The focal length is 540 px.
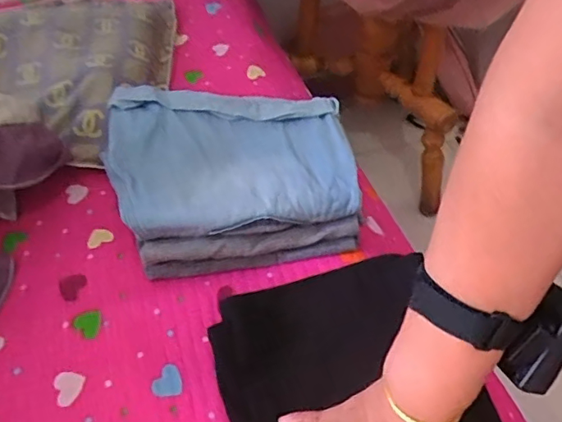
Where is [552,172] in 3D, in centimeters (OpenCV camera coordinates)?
(13.9, -2.0, 27.5)

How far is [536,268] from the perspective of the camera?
0.306 meters

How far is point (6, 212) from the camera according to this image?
0.641 m

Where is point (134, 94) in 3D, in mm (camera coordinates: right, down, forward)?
(-176, -140, 643)

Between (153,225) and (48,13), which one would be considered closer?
(153,225)

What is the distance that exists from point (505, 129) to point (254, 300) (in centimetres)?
31.0

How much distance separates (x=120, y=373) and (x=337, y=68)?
3.108 ft

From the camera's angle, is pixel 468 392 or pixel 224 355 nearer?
pixel 468 392

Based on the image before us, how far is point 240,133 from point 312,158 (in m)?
0.096

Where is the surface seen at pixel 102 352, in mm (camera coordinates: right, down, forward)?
(-174, 139, 524)

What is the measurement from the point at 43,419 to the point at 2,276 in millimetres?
182

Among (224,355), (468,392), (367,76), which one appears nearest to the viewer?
(468,392)

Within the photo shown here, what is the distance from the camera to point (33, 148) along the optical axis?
0.627 meters

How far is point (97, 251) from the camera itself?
0.616m

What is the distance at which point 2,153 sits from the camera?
1.956 ft

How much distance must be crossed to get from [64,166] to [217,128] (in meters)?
0.206

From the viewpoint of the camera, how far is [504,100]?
274 mm

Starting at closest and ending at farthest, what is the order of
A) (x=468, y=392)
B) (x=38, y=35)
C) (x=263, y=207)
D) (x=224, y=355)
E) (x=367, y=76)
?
(x=468, y=392)
(x=224, y=355)
(x=263, y=207)
(x=38, y=35)
(x=367, y=76)

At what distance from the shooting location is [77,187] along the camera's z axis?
2.244 feet

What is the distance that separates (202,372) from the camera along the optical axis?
0.511 m

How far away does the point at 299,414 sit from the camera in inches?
18.03

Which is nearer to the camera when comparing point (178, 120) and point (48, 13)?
point (178, 120)

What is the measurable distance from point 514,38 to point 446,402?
0.742 ft
